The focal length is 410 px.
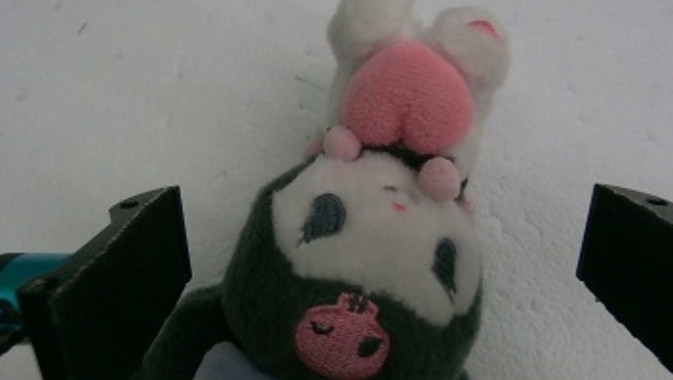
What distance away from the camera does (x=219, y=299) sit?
0.082m

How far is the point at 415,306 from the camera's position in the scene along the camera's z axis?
0.082 meters

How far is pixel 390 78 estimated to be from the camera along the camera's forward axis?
9.1cm

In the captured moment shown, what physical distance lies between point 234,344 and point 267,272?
0.017 m

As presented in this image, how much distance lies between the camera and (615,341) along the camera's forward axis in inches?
5.05

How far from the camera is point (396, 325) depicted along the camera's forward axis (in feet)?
0.266

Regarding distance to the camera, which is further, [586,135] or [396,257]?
[586,135]

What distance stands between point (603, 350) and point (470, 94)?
95 mm

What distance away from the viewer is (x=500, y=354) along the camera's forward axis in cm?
12.7

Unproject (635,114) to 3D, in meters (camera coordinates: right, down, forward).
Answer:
(0.107, -0.027, 0.145)

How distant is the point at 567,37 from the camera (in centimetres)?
15.2

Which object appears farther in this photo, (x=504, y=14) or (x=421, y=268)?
(x=504, y=14)

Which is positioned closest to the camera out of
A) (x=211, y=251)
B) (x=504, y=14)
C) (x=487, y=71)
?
(x=487, y=71)

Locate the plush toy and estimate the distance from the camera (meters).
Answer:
[367,249], 0.081 meters

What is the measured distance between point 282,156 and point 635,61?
0.134 meters

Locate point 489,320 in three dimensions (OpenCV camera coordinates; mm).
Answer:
(48, 41, 130)

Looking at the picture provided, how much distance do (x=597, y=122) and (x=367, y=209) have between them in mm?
108

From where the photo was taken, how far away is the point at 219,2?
6.13 inches
